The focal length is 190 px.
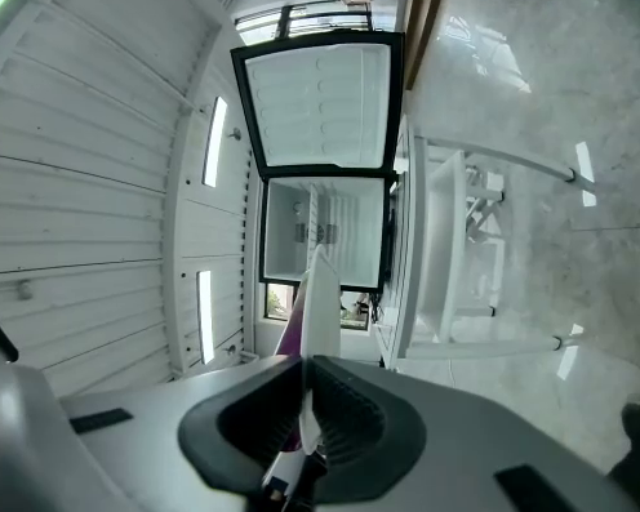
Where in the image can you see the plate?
[314,307]

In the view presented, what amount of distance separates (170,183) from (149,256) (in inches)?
32.56

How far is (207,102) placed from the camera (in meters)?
2.085

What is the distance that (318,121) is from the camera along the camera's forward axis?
51.9cm

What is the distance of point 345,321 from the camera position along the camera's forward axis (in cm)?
362.5

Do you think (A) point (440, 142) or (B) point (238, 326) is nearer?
(A) point (440, 142)

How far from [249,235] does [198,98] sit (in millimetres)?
2437

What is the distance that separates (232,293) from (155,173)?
2.341 metres

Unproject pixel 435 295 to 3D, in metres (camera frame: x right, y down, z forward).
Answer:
(0.452, 0.152, 0.693)

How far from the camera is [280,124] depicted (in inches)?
21.00

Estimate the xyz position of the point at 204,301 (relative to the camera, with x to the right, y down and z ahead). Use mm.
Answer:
(-1369, 529, 2060)

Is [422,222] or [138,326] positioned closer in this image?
[422,222]

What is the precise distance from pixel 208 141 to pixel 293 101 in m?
2.122

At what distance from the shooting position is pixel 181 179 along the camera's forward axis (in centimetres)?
180.5

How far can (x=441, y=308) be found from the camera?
2.089 feet

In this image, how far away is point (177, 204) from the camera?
5.859 ft

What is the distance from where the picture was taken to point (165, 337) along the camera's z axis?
5.922 ft
